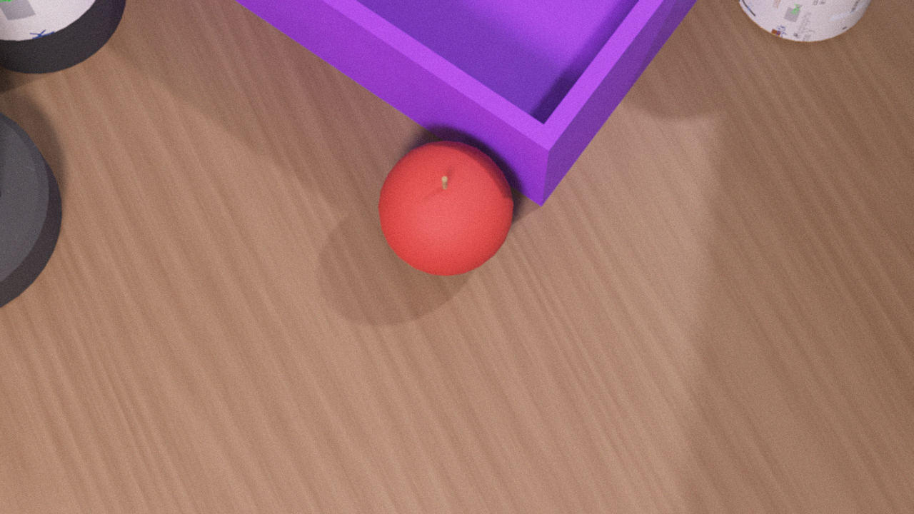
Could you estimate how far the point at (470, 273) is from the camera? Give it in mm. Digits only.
795

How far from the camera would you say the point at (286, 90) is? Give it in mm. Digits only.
826

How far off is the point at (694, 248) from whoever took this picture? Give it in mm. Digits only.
798

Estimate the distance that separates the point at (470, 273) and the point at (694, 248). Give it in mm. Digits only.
112

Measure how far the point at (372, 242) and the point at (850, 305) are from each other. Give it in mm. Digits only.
237

